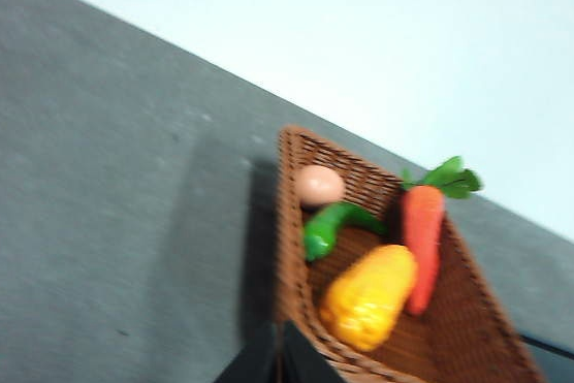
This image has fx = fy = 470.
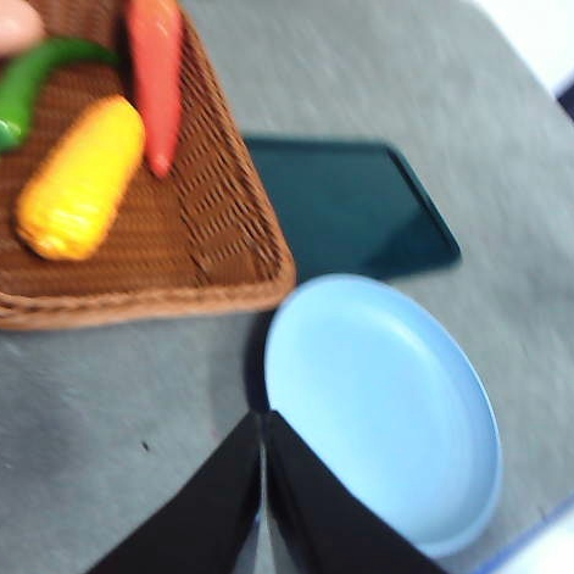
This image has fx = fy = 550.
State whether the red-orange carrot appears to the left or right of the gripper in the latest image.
left
